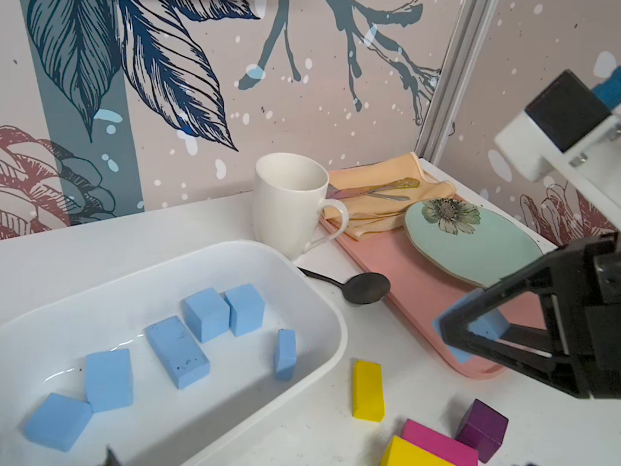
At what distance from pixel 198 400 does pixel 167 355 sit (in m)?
0.044

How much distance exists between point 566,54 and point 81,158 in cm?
69.7

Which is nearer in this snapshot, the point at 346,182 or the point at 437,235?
the point at 437,235

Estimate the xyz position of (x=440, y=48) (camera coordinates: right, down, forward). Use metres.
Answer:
(0.234, -0.309, 0.737)

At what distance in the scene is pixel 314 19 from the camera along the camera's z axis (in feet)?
1.862

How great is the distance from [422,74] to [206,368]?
2.077 feet

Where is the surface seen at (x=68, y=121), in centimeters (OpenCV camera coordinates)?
(-26.4, -11.3, 44.3)

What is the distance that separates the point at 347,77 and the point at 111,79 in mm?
351

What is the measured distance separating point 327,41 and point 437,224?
297 mm

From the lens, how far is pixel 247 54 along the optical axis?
53.3 centimetres

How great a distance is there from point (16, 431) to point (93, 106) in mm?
318

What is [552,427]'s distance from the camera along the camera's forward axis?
0.363m

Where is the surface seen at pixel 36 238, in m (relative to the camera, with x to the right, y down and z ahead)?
(-0.299, 0.006, 0.438)

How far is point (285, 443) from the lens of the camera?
0.307 m

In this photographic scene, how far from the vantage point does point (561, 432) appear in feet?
1.180

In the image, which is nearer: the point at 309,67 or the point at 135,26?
the point at 135,26

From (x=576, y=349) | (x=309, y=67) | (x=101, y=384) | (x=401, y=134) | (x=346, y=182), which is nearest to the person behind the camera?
(x=576, y=349)

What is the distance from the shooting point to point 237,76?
539mm

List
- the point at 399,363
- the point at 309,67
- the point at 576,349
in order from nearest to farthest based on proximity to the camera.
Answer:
the point at 576,349 → the point at 399,363 → the point at 309,67

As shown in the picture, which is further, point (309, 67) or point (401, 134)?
point (401, 134)

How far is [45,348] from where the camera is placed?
0.964 ft

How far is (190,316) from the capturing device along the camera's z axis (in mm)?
364

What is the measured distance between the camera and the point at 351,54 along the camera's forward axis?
634 millimetres
